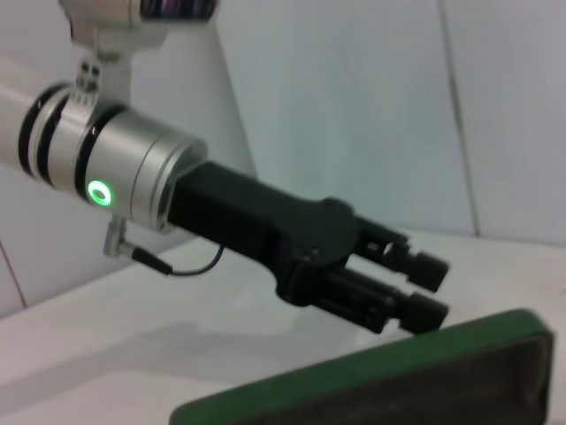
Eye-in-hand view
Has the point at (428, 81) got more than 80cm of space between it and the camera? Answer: no
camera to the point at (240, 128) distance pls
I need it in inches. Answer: Approximately 32.4in.
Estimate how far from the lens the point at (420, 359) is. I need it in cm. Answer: Its depth is about 20.3cm.
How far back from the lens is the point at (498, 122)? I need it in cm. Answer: Roughly 46.6cm from the viewpoint.
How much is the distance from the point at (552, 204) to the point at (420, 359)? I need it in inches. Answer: They're about 12.3in apart.
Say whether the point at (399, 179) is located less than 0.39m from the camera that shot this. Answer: no
